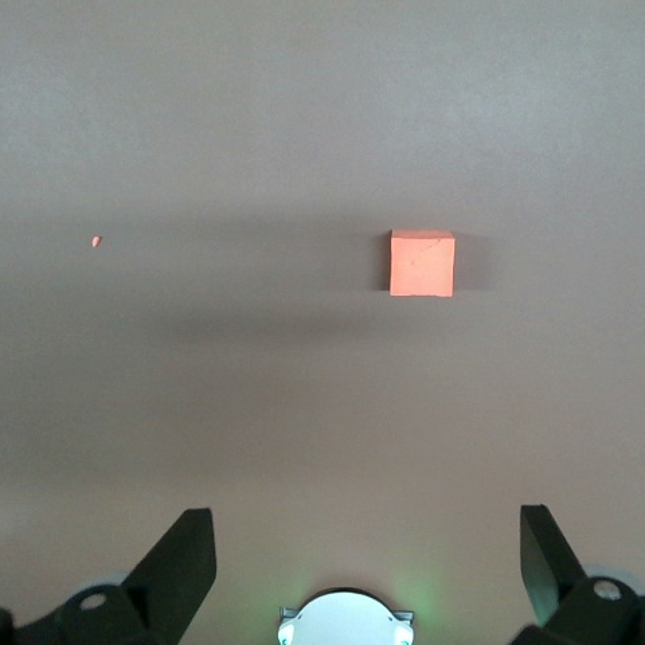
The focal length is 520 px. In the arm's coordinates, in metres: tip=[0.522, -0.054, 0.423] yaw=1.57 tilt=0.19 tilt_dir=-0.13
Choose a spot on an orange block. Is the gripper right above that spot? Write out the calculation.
Orange block: pixel (421, 262)
Where the gripper would land: (397, 271)
Gap right in the picture ≈ 0.024 m
Gap up in the picture ≈ 0.009 m
Picture right, in the arm's axes = (cos(yaw), sin(yaw)) = (cos(1.57), sin(1.57)) = (0.001, 1.000)
Picture up, in the arm's axes = (-sin(yaw), cos(yaw)) = (-1.000, 0.001)
Move = gap right * picture right + gap up * picture up = 0.024 * (0.001, 1.000) + 0.009 * (-1.000, 0.001) = (-0.009, 0.024) m
New position = tip + move = (0.522, -0.054) + (-0.009, 0.024) = (0.513, -0.030) m
Length of the move = sqrt((-0.009)^2 + 0.024^2) = 0.026 m
Lined up (within 0.02 m)? 0.026 >= 0.02, so no
